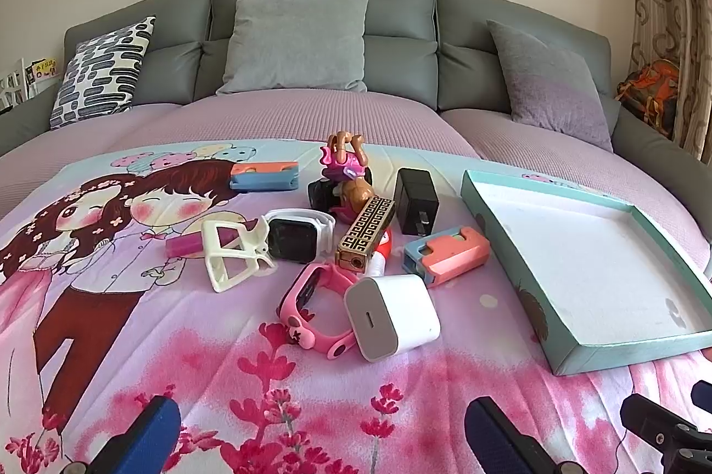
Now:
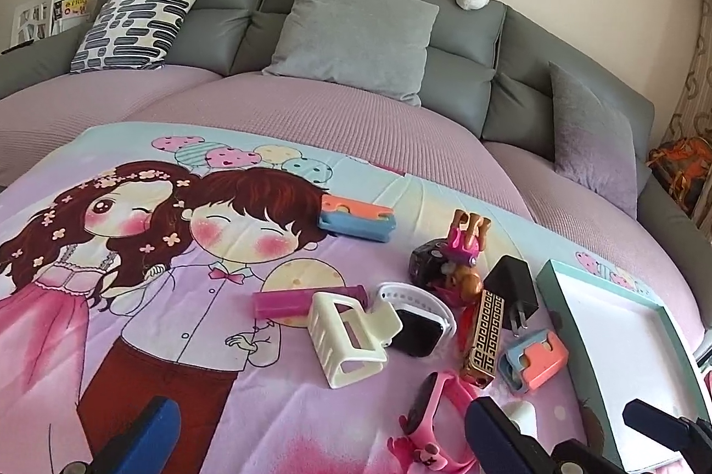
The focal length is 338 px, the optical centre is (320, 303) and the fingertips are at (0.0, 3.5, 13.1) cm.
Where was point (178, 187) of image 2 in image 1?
[125, 187]
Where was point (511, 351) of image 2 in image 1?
[410, 245]
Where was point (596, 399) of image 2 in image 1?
[528, 280]
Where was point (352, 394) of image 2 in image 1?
[235, 294]
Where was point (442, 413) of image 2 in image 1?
[323, 301]
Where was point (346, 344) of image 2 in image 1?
[214, 246]
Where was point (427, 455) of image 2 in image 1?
[292, 329]
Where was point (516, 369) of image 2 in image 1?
[416, 260]
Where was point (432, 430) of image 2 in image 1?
[295, 306]
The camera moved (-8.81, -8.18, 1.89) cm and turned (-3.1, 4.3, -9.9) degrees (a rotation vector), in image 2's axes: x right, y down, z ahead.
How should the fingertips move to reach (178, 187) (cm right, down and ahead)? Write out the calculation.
In image 1: (125, 187)
Lens distortion: too large to triangulate
Estimated depth ≈ 28.4 cm
Right of the camera ≈ -13.3 cm
Down from the camera ≈ -10.9 cm
Offset = (right, down, depth) - fingertips = (-13.3, -10.9, 28.4) - (0.0, 3.5, 13.1) = (-13.3, -14.4, 15.3) cm
Is that point where the fingertips would close? no
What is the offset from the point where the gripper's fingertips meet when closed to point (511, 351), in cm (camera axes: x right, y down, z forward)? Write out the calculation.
In image 1: (410, 245)
Lens distortion: too large to triangulate
Estimated depth ≈ 22.1 cm
Right of the camera ≈ 14.3 cm
Down from the camera ≈ 3.6 cm
Offset = (right, down, depth) - fingertips = (14.3, 3.6, 22.1) - (0.0, 3.5, 13.1) = (14.3, 0.1, 9.0) cm
Is that point where the fingertips would close? no
